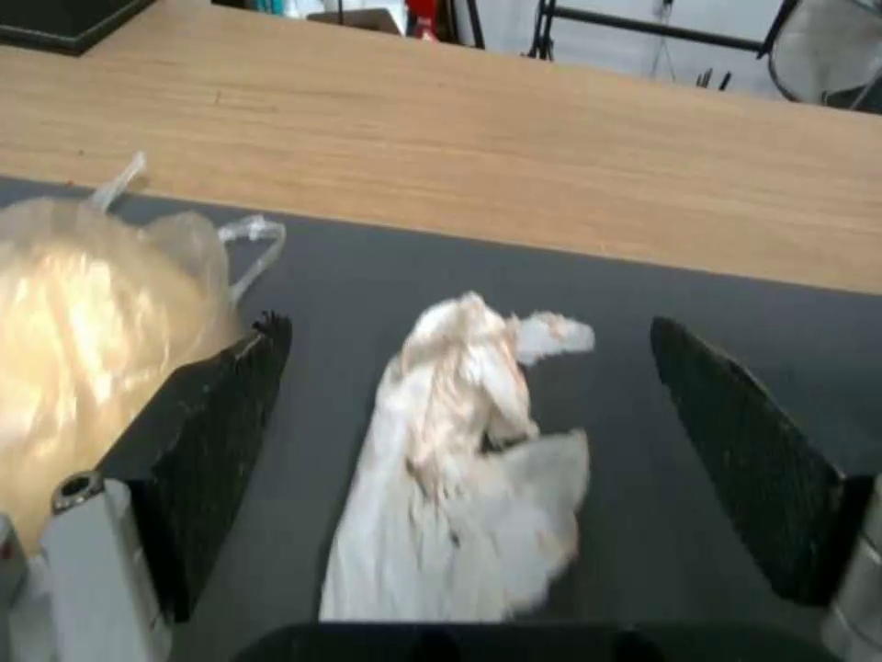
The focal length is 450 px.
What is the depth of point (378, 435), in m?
0.13
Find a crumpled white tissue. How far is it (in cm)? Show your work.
Position in the image: (469, 469)
Opposite edges: (362, 449), (585, 494)
Apparent size = sqrt((585 - 362)^2 + (494 - 449)^2) = 227 px
Actual size: about 7.4 cm
Depth = focal length * actual size / apparent size = 450 * 7.4 / 227 = 14.7 cm
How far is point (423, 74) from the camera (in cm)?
34.0
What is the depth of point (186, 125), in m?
0.27
